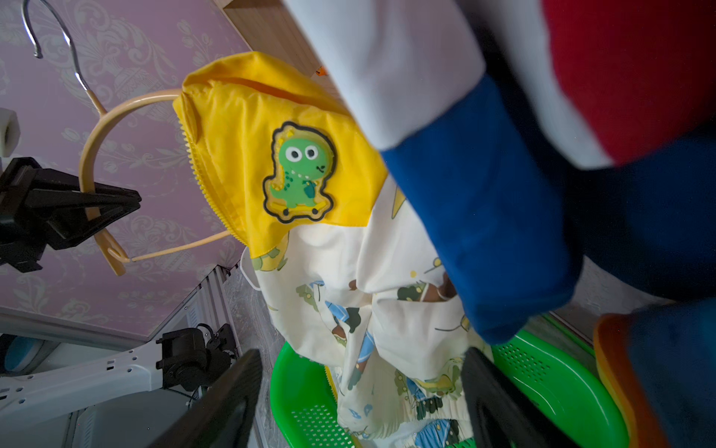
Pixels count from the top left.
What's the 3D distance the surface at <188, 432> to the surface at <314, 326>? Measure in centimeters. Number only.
19.8
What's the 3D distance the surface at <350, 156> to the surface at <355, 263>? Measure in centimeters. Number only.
7.4
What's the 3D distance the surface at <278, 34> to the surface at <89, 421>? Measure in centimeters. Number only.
107.3
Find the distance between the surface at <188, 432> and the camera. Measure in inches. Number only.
2.3
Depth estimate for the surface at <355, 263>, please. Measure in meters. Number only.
0.190
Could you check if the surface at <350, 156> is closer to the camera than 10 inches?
Yes.
